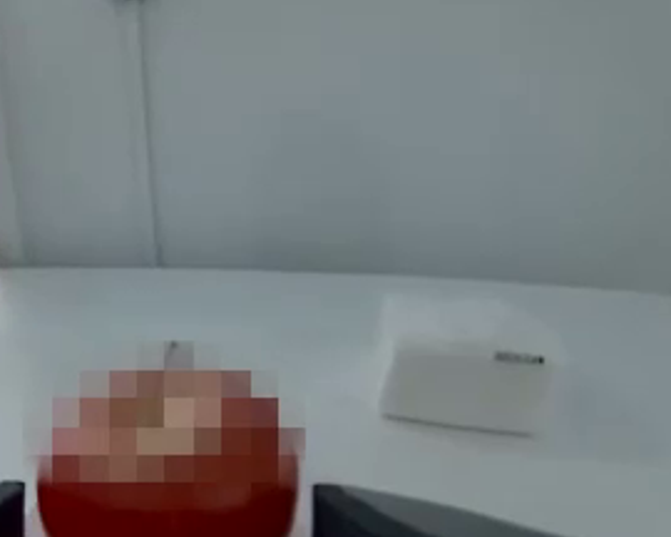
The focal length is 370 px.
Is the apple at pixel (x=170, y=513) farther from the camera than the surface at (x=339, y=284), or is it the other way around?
the surface at (x=339, y=284)

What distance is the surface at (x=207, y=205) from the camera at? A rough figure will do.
60 cm

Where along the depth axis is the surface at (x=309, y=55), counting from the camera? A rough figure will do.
56 cm

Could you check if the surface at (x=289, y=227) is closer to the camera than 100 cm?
yes

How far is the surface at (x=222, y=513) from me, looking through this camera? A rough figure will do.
6 cm

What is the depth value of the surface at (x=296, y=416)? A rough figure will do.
23 cm

